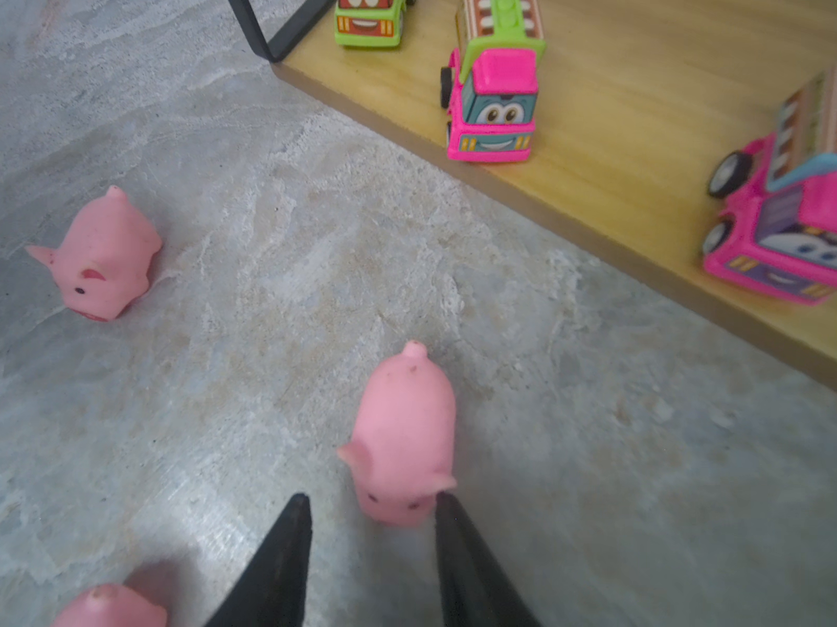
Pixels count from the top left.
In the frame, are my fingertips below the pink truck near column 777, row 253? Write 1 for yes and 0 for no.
1.
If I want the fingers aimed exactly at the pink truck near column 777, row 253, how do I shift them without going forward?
Approximately 11 cm right and 6 cm up.
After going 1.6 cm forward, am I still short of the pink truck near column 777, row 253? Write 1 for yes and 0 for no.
1
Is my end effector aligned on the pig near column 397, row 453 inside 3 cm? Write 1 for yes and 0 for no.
1
